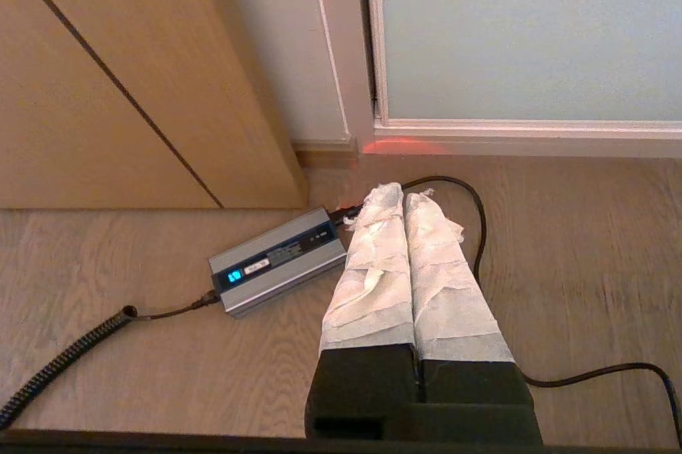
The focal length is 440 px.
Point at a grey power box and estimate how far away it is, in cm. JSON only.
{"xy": [299, 249], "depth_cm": 72.4}
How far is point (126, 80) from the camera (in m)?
0.50
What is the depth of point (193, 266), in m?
0.79
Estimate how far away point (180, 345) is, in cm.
72.7
